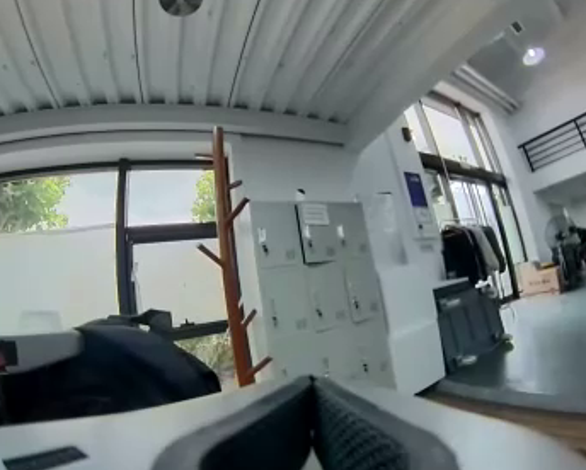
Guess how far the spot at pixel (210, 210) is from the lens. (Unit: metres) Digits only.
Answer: 2.26
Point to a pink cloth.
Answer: Pink cloth not found
